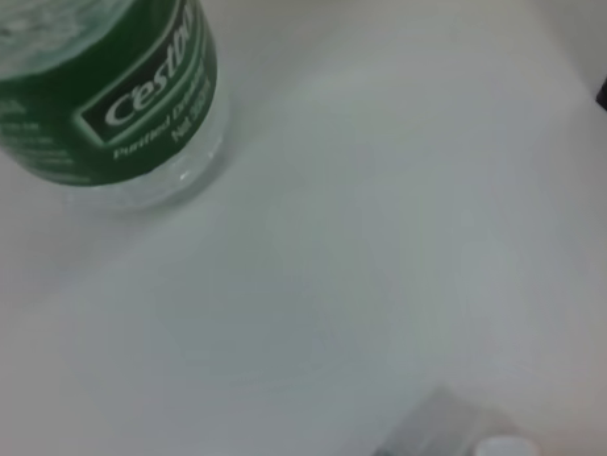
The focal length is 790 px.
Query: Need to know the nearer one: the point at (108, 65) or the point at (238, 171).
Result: Of the point at (108, 65) and the point at (238, 171), nearest the camera position is the point at (108, 65).
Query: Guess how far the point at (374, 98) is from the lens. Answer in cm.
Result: The point at (374, 98) has a depth from the camera of 22.3 cm.
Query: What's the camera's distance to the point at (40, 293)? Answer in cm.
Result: The point at (40, 293) is at a depth of 21.4 cm.
